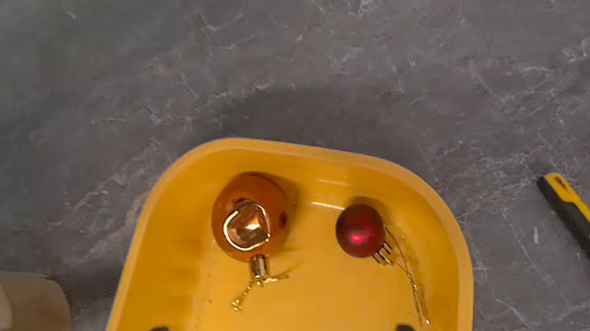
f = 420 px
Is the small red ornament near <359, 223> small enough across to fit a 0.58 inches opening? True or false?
False
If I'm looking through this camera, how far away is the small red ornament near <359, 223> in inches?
I'd estimate 9.1 inches.
